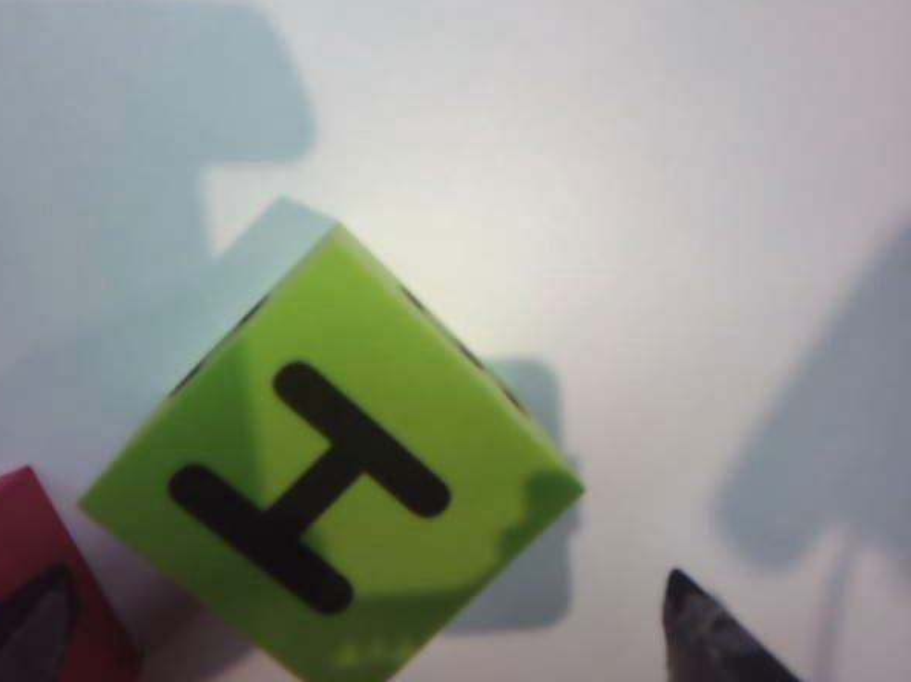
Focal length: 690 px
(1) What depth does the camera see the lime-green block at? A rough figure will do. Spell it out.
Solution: Ten centimetres
